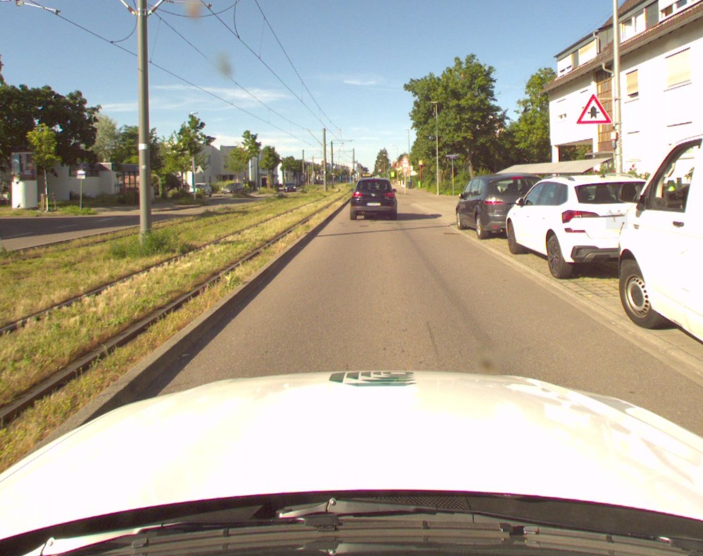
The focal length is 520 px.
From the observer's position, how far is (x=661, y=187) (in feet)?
15.6

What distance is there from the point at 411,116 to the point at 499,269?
44370 mm

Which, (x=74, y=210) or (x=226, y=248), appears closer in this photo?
(x=226, y=248)

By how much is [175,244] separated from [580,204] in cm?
907

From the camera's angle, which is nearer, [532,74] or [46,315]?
[46,315]

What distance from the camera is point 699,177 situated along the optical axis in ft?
12.5

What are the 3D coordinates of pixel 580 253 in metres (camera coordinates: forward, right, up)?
(6.93, 3.09, 0.34)

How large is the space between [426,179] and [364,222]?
4992 cm

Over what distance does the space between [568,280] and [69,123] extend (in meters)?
44.8

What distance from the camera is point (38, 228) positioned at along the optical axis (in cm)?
2216

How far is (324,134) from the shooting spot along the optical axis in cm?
5565

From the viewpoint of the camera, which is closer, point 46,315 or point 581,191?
point 46,315

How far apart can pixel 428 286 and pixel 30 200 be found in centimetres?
3383

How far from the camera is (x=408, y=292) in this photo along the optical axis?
732 cm

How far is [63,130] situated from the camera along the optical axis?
3650 cm

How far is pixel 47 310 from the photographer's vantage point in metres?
7.03

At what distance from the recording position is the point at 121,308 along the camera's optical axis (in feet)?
22.1

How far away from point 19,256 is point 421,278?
9.59 meters

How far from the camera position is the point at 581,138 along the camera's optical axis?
2815cm

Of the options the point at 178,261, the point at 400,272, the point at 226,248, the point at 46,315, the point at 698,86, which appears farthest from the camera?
the point at 698,86

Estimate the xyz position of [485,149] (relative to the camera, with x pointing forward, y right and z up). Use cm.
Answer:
(5662, 1532, 1429)

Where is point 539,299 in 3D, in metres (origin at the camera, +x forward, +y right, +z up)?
(6.66, 2.41, -0.25)

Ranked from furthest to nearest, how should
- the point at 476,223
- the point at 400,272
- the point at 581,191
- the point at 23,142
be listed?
the point at 23,142 → the point at 476,223 → the point at 400,272 → the point at 581,191
